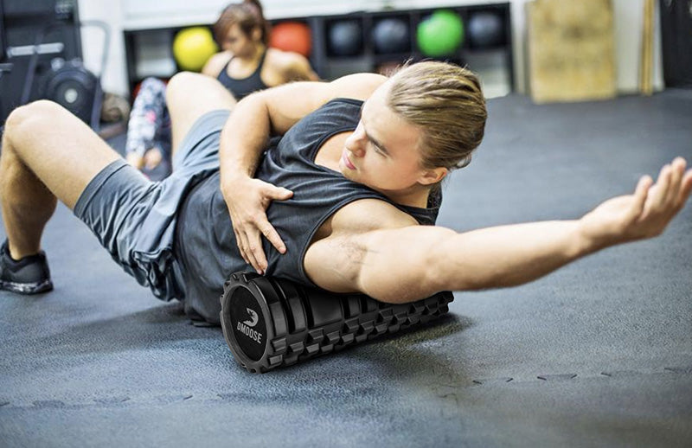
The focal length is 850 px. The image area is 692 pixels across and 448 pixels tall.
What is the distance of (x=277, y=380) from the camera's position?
5.58 ft

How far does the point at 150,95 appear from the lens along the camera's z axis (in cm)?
411

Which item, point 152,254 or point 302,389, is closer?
point 302,389

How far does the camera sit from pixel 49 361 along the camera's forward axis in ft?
6.15

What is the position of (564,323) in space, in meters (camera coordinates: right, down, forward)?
(0.50, 0.23, 1.95)

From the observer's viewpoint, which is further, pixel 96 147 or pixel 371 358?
pixel 96 147

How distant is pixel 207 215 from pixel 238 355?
14.1 inches

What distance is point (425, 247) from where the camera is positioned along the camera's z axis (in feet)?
4.52

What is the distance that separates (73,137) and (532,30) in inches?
243

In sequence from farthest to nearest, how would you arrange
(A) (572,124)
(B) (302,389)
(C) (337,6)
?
1. (C) (337,6)
2. (A) (572,124)
3. (B) (302,389)

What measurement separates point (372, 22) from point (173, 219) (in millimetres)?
6532

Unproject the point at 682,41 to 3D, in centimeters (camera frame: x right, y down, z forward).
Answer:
(275, -149, 695)

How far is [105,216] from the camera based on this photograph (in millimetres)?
2070

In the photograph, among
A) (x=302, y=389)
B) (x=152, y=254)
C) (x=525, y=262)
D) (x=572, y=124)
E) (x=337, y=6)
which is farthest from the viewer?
(x=337, y=6)

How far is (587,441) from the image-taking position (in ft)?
4.41

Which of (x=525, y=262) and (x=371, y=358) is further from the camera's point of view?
(x=371, y=358)

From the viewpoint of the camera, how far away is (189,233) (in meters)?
2.00

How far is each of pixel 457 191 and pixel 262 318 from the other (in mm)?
2266

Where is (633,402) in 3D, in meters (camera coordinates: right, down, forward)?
(0.50, 0.31, 1.48)

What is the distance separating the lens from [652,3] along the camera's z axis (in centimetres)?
752

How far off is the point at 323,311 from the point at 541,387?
17.9 inches

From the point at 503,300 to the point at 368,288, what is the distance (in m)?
0.77

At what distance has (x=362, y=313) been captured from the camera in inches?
70.4
